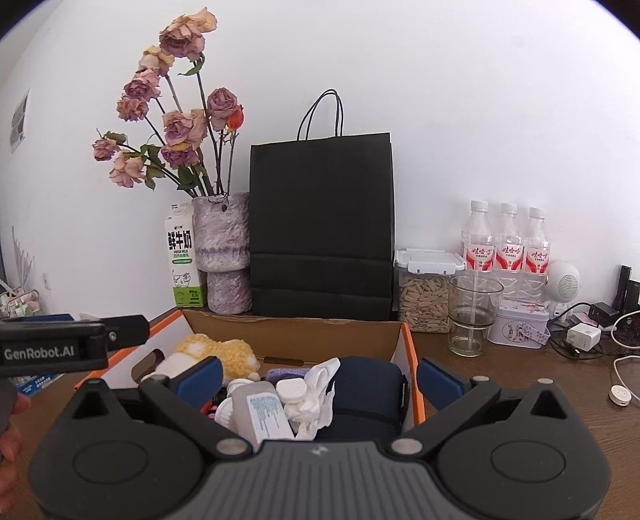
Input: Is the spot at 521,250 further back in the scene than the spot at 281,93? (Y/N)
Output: N
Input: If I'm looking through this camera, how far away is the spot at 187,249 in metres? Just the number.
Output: 0.583
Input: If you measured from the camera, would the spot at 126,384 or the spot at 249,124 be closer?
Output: spot at 126,384
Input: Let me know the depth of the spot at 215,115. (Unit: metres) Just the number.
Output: 0.391
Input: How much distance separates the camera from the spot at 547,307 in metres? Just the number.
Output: 0.456
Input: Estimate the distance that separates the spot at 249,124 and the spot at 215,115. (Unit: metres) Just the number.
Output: 0.179
